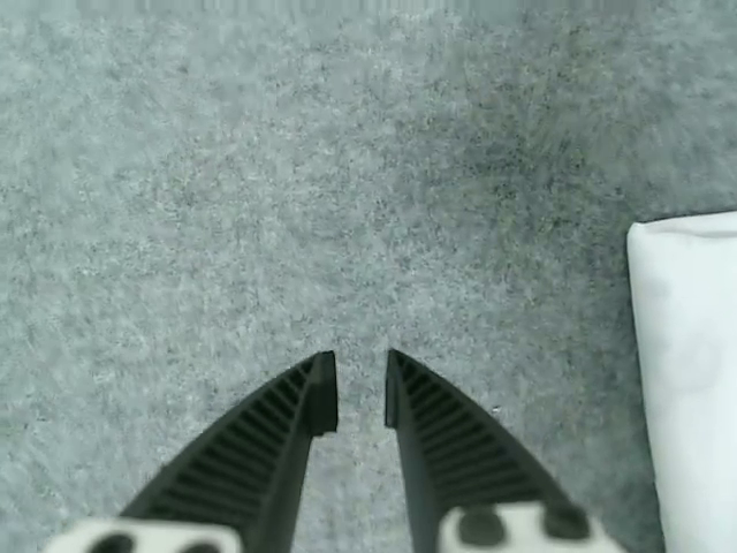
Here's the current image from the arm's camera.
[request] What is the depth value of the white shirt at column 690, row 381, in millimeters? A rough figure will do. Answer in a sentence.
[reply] It's about 228 millimetres away.
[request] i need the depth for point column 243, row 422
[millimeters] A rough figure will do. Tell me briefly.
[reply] Around 103 millimetres.
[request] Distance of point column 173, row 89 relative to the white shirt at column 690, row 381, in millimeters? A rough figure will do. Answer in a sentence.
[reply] I'd say 277 millimetres.
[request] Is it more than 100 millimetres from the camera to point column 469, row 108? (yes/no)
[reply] Yes.
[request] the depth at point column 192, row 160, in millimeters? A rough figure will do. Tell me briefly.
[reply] Roughly 258 millimetres from the viewpoint.
